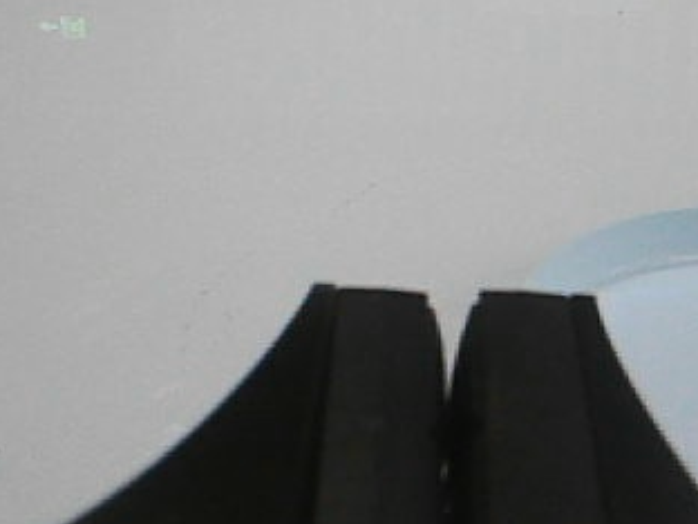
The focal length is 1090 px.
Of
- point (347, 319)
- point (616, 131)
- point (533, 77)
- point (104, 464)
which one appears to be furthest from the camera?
point (533, 77)

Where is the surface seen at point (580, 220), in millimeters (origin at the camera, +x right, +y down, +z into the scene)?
(97, -17, 455)

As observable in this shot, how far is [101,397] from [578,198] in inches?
8.36

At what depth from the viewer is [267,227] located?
0.46 m

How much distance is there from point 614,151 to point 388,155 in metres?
0.11

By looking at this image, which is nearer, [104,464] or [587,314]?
[587,314]

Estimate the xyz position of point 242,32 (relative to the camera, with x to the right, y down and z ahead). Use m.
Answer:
(-0.063, -0.134, 0.643)

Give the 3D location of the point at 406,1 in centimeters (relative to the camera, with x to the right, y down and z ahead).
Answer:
(3.5, -16.3, 67.4)

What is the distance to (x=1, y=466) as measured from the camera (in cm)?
35.8

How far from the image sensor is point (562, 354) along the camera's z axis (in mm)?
102

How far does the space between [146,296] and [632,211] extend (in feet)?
0.66

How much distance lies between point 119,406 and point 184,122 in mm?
207

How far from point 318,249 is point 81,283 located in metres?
0.09

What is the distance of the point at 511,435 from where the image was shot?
0.09m

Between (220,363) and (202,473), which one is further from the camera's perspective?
(220,363)

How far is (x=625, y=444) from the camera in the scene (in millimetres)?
90

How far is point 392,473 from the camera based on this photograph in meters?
0.09

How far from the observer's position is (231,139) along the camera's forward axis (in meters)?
0.53

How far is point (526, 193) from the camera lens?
0.48 m

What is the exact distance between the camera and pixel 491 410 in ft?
0.31

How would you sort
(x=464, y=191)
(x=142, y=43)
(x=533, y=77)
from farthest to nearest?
(x=142, y=43)
(x=533, y=77)
(x=464, y=191)

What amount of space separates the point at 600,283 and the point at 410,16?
0.30 m

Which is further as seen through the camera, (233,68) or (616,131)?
(233,68)
